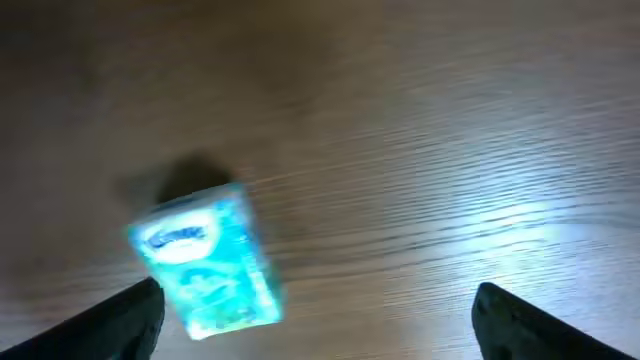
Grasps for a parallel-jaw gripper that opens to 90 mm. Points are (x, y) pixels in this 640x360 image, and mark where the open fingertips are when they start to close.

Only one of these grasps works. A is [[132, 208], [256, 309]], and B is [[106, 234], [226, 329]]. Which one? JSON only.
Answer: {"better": "A", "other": "slips"}

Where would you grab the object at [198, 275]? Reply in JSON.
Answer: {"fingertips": [[127, 226], [277, 191]]}

